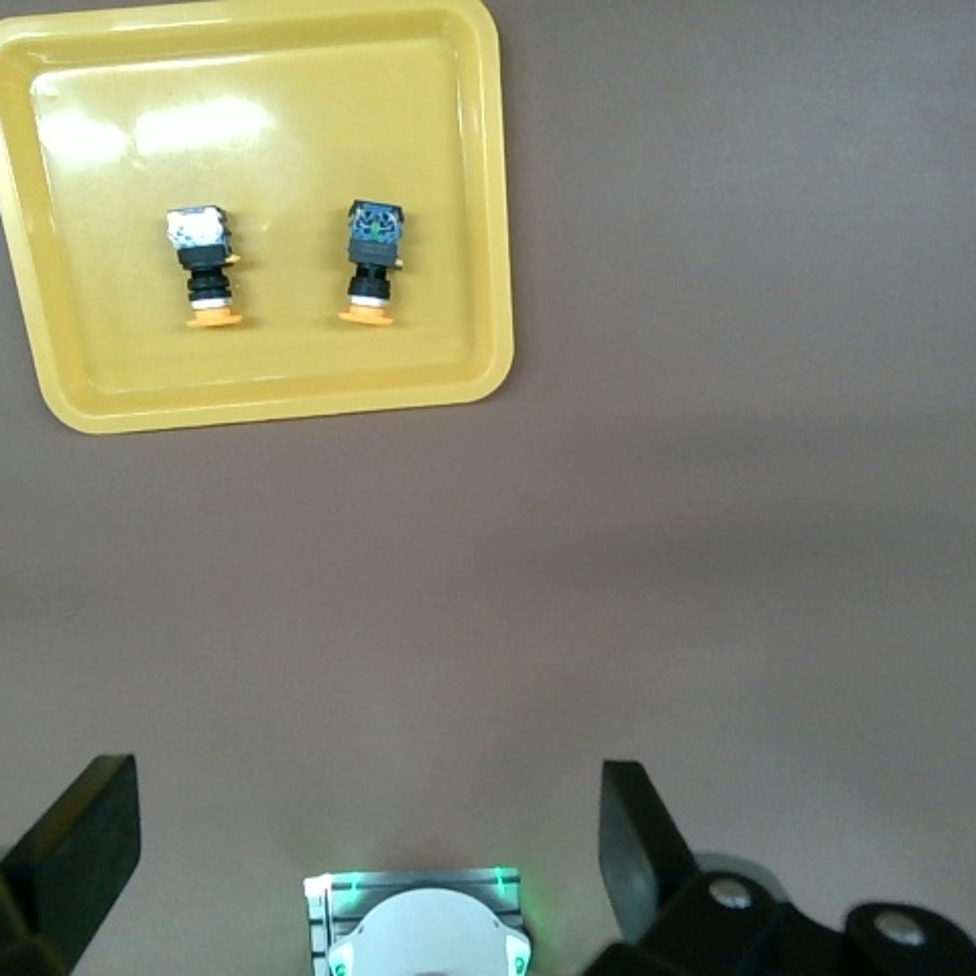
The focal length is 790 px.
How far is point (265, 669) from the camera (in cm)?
64.8
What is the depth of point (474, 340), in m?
0.576
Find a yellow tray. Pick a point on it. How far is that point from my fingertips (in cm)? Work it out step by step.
Where the fingertips would meet: at (378, 777), depth: about 16.4 cm
Yellow tray: at (273, 399), depth: about 56.0 cm
Forward = object depth - fingertip depth = 56.0 - 16.4 = 39.6 cm
Right of the fingertips: about -10.1 cm
Down from the fingertips: about -12.5 cm
Total distance = sqrt(forward^2 + right^2 + down^2) = sqrt(39.6^2 + (-10.1)^2 + (-12.5)^2) = 42.7 cm
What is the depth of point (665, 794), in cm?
69.6
